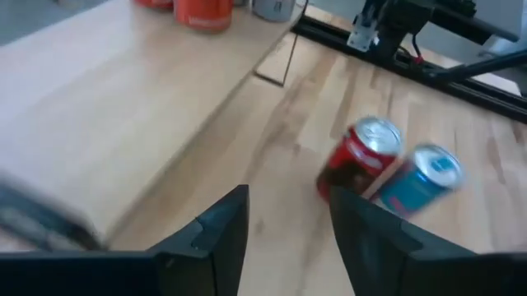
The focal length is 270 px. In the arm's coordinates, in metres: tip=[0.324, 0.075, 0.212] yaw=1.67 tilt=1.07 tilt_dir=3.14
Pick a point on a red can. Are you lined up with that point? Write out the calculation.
Red can: at (358, 160)
Going straight down, the gripper lands: below the picture
Error right in the picture ≈ 0.109 m
Error up in the picture ≈ 0.121 m
Picture right, in the arm's axes = (cos(yaw), sin(yaw)) = (cos(1.67), sin(1.67)) = (-0.099, 0.995)
Picture up, in the arm's axes = (-sin(yaw), cos(yaw)) = (-0.995, -0.099)
Move = error right × picture right + error up × picture up = 0.109 × (-0.099, 0.995) + 0.121 × (-0.995, -0.099) = (-0.131, 0.096) m
Target = tip + move = (0.324, 0.075) + (-0.131, 0.096) = (0.193, 0.171) m
Length of the move = √((-0.131)² + 0.096²) = 0.162 m
Lined up (within 0.02 m)? 0.162 ≥ 0.02, so no
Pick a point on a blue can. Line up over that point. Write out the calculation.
Blue can: at (417, 178)
Going straight down, the gripper lands: below the picture
Error right in the picture ≈ 0.156 m
Error up in the picture ≈ 0.091 m
Picture right, in the arm's axes = (cos(yaw), sin(yaw)) = (cos(1.67), sin(1.67)) = (-0.099, 0.995)
Picture up, in the arm's axes = (-sin(yaw), cos(yaw)) = (-0.995, -0.099)
Move = error right × picture right + error up × picture up = 0.156 × (-0.099, 0.995) + 0.091 × (-0.995, -0.099) = (-0.106, 0.146) m
Target = tip + move = (0.324, 0.075) + (-0.106, 0.146) = (0.218, 0.221) m
Length of the move = √((-0.106)² + 0.146²) = 0.180 m
Already lined up (within 0.02 m)? 0.180 ≥ 0.02, so no
